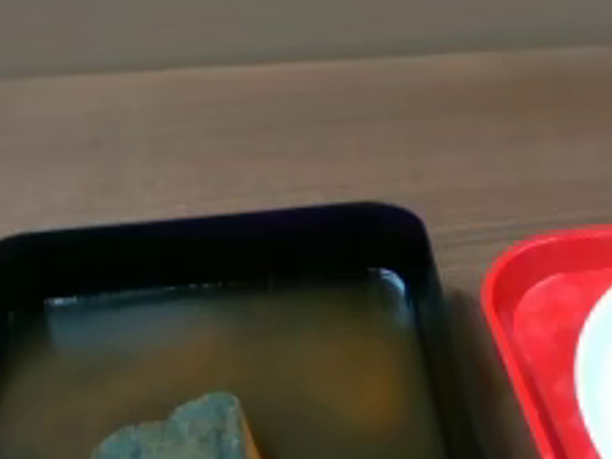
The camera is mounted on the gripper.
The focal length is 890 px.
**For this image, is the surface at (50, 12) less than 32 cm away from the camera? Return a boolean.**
false

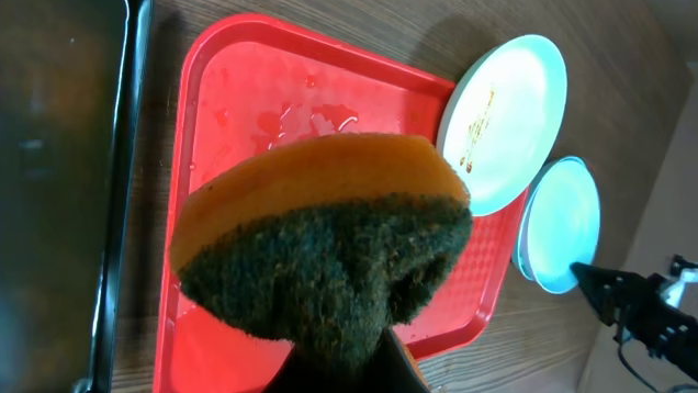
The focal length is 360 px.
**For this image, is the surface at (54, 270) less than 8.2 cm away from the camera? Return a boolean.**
false

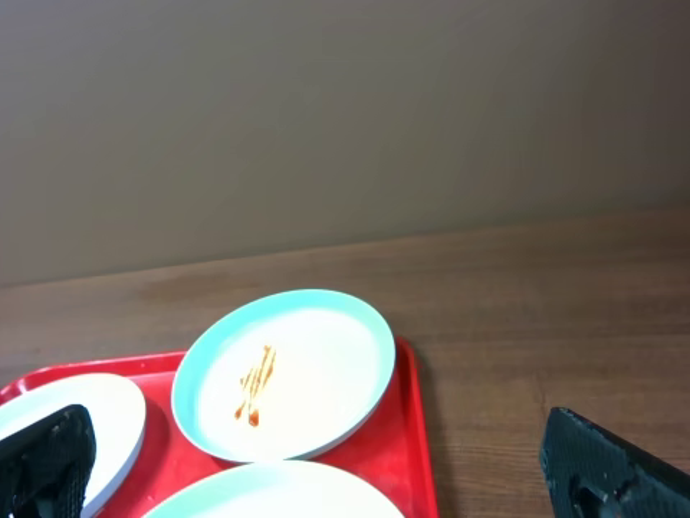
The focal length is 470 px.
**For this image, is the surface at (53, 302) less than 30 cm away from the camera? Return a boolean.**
false

